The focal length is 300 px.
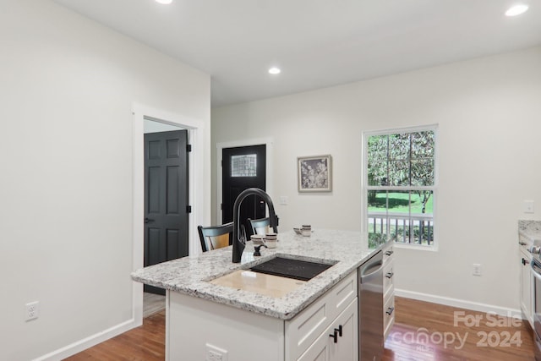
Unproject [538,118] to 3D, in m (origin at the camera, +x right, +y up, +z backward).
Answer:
(2.67, 0.62, -3.02)

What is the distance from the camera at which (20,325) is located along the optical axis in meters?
2.11

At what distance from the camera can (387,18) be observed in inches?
98.7

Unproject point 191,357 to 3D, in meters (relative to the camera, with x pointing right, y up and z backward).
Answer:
(-0.34, -0.76, -1.29)

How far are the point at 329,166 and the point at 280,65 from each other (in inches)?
58.8

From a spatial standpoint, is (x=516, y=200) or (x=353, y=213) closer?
(x=516, y=200)

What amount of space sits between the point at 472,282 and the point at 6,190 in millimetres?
4316

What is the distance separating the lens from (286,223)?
4.58 meters

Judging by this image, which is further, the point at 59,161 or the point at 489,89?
the point at 489,89

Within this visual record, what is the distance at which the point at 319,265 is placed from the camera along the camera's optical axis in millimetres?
1771

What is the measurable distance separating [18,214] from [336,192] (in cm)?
337

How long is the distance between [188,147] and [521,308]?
390 centimetres

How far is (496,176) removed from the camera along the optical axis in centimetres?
319

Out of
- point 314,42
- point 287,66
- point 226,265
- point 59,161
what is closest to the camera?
point 226,265

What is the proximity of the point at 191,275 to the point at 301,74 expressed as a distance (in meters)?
3.02

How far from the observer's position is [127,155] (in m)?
2.80

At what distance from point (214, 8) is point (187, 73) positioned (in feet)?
3.95

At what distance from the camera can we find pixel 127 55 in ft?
9.23

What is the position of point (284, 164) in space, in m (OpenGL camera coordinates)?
(0.21, 0.25, -4.62)

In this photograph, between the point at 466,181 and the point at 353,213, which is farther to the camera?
the point at 353,213

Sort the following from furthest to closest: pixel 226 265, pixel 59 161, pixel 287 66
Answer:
pixel 287 66 > pixel 59 161 > pixel 226 265

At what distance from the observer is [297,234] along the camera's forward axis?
2.69 metres

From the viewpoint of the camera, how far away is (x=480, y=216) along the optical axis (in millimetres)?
3262
